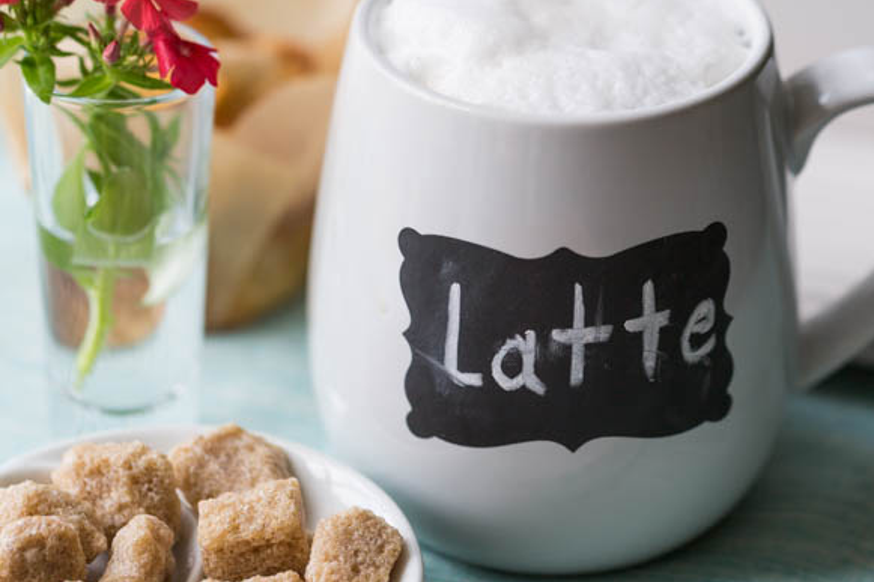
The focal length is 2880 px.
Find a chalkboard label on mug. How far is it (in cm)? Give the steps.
Position in the image: (564, 342)
Edge pixels: (411, 348), (724, 336)
Span in pixels = sqrt((724 - 411)^2 + (348 - 336)^2) = 313 px
Real span: about 6.1 cm
Depth = focal length * real span / span in pixels = 2880 * 6.1 / 313 = 56.1 cm
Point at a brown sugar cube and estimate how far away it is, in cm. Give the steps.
Position in the image: (121, 483)
Edge pixels: (57, 465), (179, 501)
Span in pixels = sqrt((179 - 57)^2 + (501 - 465)^2) = 127 px
Real span: about 2.5 cm
Depth = focal length * real span / span in pixels = 2880 * 2.5 / 127 = 56.7 cm
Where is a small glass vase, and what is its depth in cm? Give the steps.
Position in the image: (121, 253)
Edge pixels: (116, 424), (124, 103)
Span in pixels = sqrt((124 - 116)^2 + (424 - 103)^2) = 321 px
Real span: about 6.7 cm
Depth = focal length * real span / span in pixels = 2880 * 6.7 / 321 = 60.1 cm
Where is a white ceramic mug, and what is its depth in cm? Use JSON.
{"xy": [585, 286], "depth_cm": 55.1}
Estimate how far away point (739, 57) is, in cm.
57.2
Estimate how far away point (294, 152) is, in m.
0.660
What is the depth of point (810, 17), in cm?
70.5
